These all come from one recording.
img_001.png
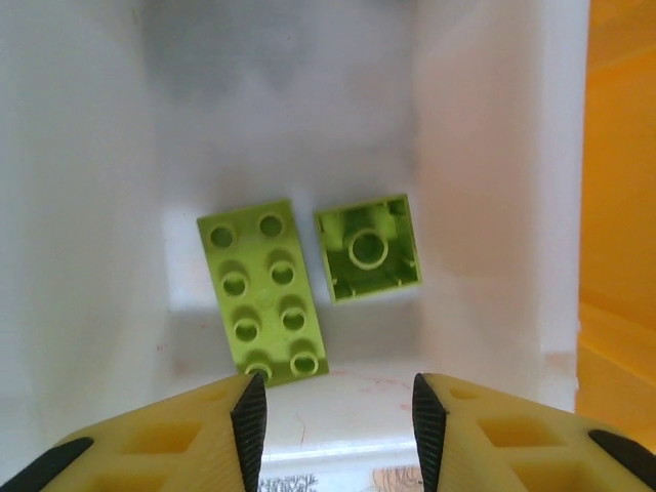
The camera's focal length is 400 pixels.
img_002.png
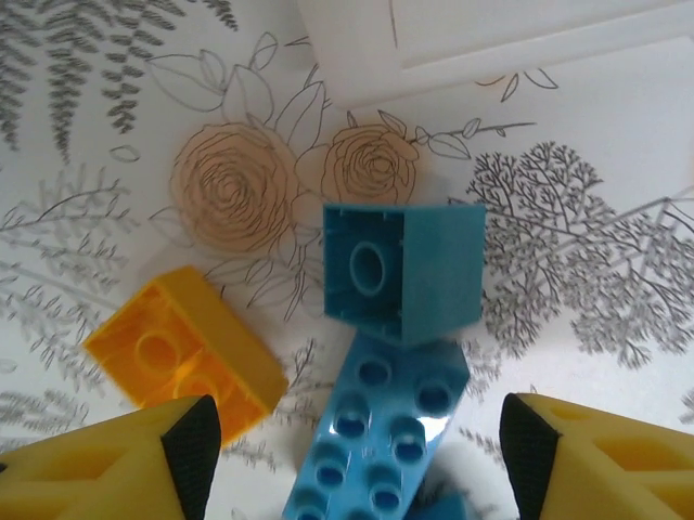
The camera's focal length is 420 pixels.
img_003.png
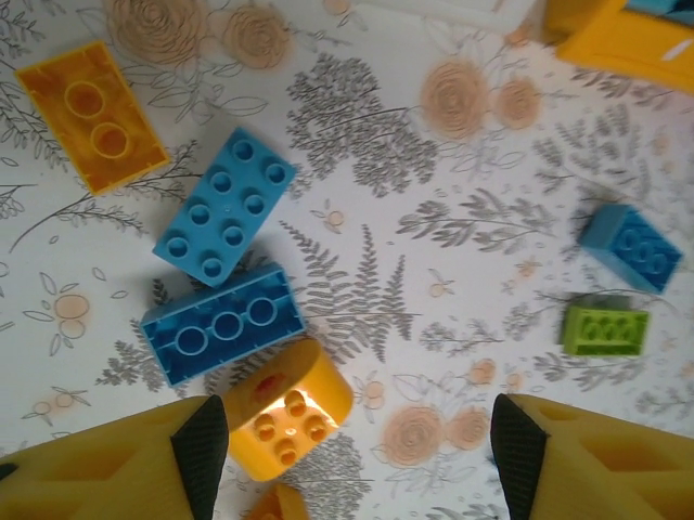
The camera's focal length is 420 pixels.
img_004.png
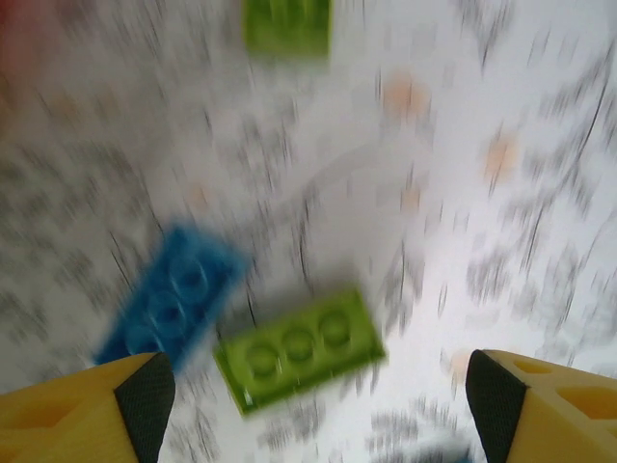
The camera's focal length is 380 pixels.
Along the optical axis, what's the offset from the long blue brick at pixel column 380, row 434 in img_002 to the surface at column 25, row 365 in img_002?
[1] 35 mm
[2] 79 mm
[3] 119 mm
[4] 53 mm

1

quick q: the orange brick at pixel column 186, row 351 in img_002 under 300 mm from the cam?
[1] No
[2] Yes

2

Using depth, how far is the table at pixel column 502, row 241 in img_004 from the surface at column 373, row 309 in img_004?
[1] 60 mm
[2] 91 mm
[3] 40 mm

1

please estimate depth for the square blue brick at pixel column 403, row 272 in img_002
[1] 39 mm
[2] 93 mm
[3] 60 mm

2

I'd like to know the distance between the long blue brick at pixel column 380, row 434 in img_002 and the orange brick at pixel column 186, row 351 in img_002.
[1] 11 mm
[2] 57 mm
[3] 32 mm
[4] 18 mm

2

